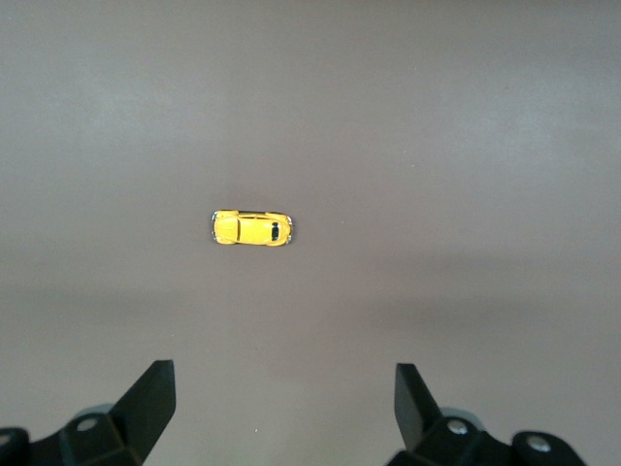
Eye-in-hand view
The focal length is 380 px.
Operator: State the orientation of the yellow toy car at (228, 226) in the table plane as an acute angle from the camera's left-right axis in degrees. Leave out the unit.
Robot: 1
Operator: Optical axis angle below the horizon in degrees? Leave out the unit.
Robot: 81
